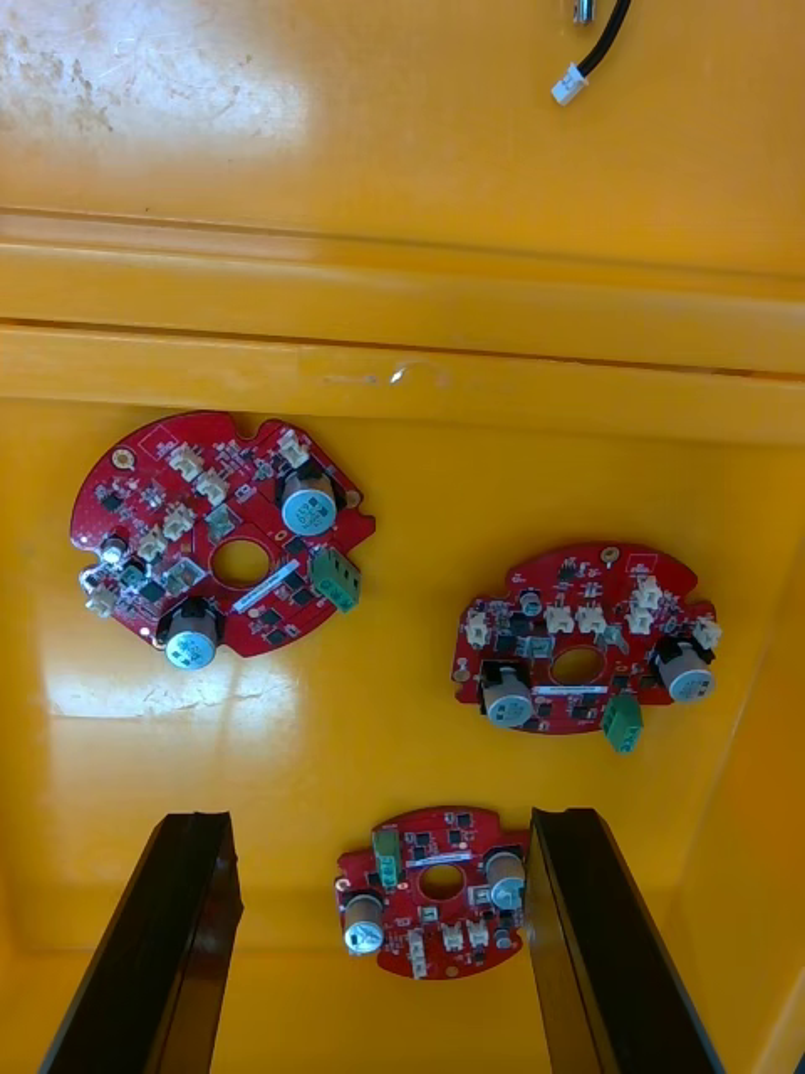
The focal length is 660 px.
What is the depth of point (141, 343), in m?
0.13
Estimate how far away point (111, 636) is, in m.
0.23
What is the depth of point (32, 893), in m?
0.28
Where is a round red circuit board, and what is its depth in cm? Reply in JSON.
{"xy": [205, 475], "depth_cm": 19.7}
